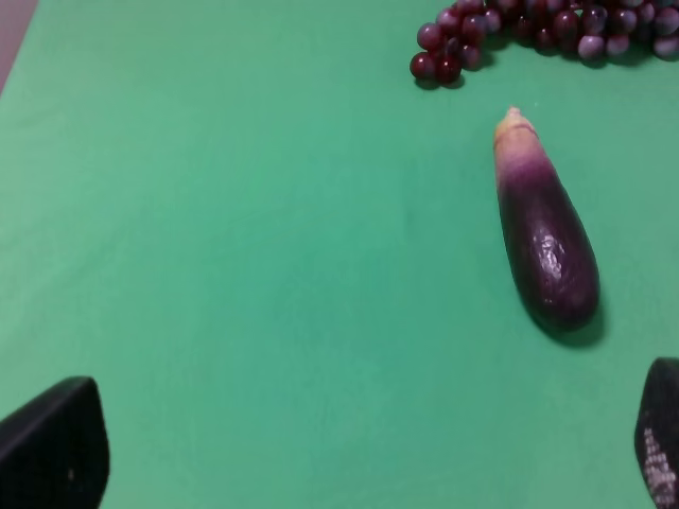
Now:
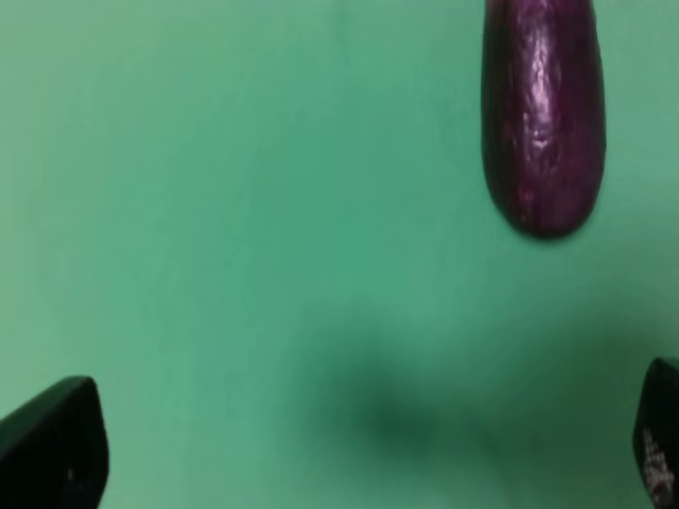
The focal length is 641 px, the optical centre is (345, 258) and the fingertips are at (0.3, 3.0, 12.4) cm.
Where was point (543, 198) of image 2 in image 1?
[558, 284]
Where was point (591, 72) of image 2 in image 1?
[572, 214]
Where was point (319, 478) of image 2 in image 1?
out of view
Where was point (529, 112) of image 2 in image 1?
[536, 235]
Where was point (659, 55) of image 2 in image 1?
[620, 220]
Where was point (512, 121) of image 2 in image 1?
[527, 243]
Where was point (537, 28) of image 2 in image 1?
[530, 191]
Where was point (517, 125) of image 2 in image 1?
[530, 244]
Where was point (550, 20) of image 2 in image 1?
[536, 187]
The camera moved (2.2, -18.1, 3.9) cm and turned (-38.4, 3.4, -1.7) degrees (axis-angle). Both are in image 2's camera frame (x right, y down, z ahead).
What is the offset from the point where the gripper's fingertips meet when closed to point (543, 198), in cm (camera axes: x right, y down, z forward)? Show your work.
Match in image 1: (558, 284)
Lens distortion: small
Corrected for the turn = (558, 284) rotated by (38.4, -3.4, 1.7) degrees = (565, -196)
Disparity in y = -196 - 198 = -394 px
Pixels from centre = -196 - 258 = -454 px
Depth = (focal length · move down - pixels from centre · move ahead) / disparity = (641 · (-18.1) - (-454) · 3.9) / (-394) = (-11602.1 - (-1770.6)) / (-394) = -9831.5 / (-394) = 25.0 cm
Right of the camera = (x - centre x) · depth / focal length = (543 - 345) · 25.0 / 641 = 7.7 cm
Down from the camera = (y - centre y) · depth / focal length = (198 - 258) · 25.0 / 641 = -2.3 cm
Offset = (right, down, depth) - fingertips = (7.7, -2.3, 25.0) - (0.3, 3.0, 12.4) = (7.4, -5.3, 12.6) cm
Would closing now pinch that exact spot? no
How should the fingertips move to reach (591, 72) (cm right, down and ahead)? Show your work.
Match in image 1: (572, 214)
Lens distortion: small
Corrected for the turn = (572, 214) rotated by (38.4, -3.4, 1.7) degrees = (607, -307)
Disparity in y = -307 - 72 = -379 px
Pixels from centre = -307 - 258 = -565 px
Depth = (focal length · move down - pixels from centre · move ahead) / disparity = (641 · (-18.1) - (-565) · 3.9) / (-379) = (-11602.1 - (-2203.5)) / (-379) = -9398.6 / (-379) = 24.8 cm
Right of the camera ≈ 9.4 cm
Down from the camera ≈ -7.1 cm
Offset = (right, down, depth) - fingertips = (9.4, -7.1, 24.8) - (0.3, 3.0, 12.4) = (9.1, -10.1, 12.4) cm
Would closing now pinch that exact spot? no
